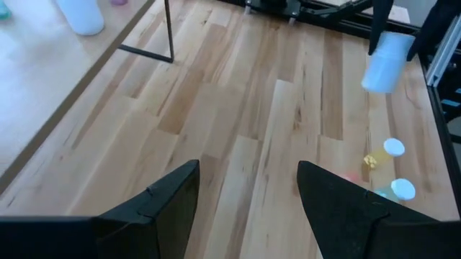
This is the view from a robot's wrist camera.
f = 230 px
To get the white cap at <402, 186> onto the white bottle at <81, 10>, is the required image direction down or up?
up
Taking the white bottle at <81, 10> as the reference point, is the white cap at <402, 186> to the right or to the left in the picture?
right
